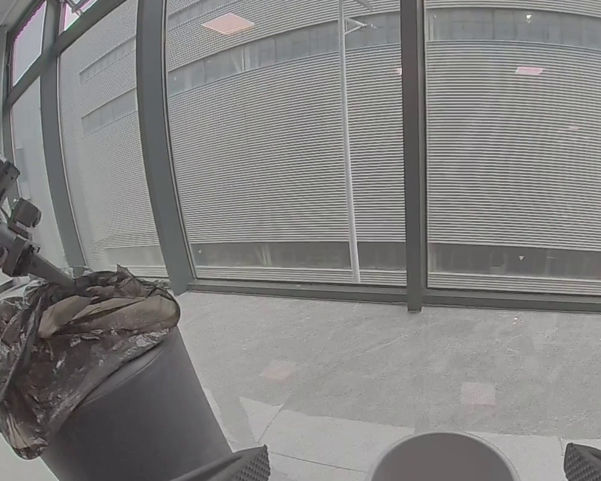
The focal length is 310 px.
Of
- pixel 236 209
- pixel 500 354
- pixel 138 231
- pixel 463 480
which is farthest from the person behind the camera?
pixel 138 231

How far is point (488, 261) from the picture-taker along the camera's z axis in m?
1.234

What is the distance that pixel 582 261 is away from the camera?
3.341ft

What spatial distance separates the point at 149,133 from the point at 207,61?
20.13 inches

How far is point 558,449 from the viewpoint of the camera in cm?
46.7

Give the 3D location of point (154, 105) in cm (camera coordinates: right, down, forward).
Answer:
(-88.0, -78.2, 182.7)

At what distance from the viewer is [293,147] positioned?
5.101ft

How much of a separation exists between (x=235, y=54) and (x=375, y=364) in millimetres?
1606

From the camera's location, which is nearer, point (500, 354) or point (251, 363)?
point (500, 354)

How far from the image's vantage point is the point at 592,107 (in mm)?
875

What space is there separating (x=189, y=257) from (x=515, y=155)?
1930 mm

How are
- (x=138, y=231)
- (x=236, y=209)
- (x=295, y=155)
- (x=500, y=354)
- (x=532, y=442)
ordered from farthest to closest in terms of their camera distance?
(x=138, y=231)
(x=236, y=209)
(x=295, y=155)
(x=500, y=354)
(x=532, y=442)

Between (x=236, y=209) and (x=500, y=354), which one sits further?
(x=236, y=209)

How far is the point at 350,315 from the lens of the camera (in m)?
1.399

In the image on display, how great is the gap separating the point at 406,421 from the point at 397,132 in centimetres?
113.3

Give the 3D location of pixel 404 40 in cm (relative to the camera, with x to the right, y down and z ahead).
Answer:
(34.5, -79.5, 110.2)

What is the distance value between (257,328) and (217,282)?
65.0 centimetres

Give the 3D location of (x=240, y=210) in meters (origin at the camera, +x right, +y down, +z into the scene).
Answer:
(-0.332, -0.165, 1.805)

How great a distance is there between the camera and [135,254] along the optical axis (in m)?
2.343

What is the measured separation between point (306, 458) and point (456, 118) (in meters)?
1.315

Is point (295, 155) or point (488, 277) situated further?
point (295, 155)

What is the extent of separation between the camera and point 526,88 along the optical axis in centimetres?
99.9

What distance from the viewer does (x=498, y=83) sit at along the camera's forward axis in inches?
41.23
